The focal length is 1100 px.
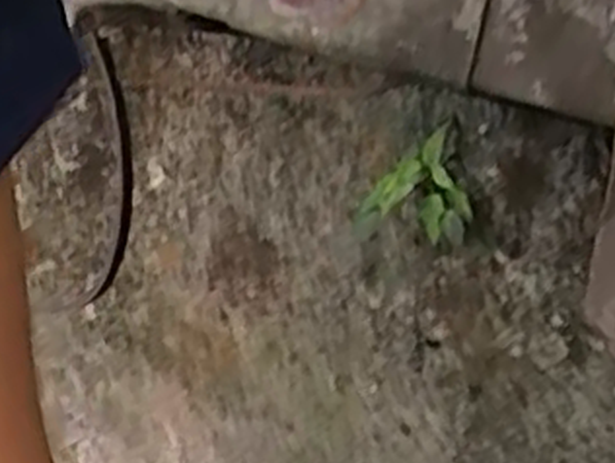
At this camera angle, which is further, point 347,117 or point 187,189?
point 187,189

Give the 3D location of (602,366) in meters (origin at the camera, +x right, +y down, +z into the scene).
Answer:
(0.212, 0.098, 0.810)

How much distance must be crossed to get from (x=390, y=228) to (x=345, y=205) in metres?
0.05

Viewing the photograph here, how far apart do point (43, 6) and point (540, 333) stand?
0.62 meters

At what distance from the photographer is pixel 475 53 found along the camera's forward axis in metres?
0.64

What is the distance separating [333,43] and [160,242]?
0.43 meters

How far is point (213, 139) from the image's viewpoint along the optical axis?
99.6cm

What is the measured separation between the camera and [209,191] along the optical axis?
40.00 inches

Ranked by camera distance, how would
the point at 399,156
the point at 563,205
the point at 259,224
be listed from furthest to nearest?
the point at 259,224, the point at 399,156, the point at 563,205

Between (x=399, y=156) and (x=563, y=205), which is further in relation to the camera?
(x=399, y=156)

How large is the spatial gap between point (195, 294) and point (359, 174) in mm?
240

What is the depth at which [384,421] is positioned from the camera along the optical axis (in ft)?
3.16

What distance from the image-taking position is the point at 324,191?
3.057 ft

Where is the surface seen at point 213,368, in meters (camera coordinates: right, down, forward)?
(-0.092, 0.135, 1.073)

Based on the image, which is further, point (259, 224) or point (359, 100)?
point (259, 224)

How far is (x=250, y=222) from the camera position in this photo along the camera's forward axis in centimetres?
99.2

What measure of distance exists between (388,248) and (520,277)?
127 millimetres

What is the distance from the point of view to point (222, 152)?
3.260 feet

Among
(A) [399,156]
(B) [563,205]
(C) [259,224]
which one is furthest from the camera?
(C) [259,224]

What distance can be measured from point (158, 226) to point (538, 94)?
52.6 centimetres

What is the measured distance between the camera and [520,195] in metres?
0.80

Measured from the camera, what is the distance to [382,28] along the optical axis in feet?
2.21

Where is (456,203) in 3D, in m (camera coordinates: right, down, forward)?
(0.111, -0.021, 0.837)
